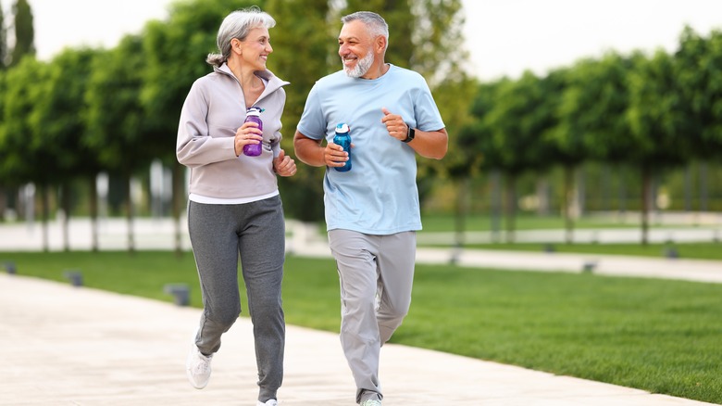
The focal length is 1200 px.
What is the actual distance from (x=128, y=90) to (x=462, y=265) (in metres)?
9.17

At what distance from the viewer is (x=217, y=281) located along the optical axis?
610cm

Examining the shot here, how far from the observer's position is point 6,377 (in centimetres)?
792

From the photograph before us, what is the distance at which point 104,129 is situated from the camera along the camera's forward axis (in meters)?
27.0

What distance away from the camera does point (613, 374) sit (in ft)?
25.9

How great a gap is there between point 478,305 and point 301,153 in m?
8.16

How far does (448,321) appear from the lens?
12180 mm

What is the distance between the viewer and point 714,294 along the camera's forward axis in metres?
14.3

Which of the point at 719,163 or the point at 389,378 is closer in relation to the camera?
the point at 389,378

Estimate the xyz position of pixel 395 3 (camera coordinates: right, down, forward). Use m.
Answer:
(0.54, -3.10, 18.73)

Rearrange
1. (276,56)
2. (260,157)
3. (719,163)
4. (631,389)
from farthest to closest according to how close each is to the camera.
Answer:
1. (719,163)
2. (276,56)
3. (631,389)
4. (260,157)

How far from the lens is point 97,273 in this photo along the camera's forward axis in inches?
858

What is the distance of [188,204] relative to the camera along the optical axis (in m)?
6.28

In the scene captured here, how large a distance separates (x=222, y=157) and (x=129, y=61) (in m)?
22.0

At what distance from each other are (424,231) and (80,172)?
19.2 m

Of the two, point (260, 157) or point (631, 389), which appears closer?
point (260, 157)

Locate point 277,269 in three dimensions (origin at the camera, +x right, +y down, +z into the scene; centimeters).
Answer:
(-42, 33, 609)

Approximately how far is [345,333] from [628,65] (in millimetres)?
23896

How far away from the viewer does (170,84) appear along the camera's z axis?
2414cm

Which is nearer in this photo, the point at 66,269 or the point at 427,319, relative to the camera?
the point at 427,319

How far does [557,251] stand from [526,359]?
19900 mm

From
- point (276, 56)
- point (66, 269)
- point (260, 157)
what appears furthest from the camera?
point (66, 269)

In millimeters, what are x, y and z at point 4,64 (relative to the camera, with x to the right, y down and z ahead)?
(-21563, -8362, 72750)
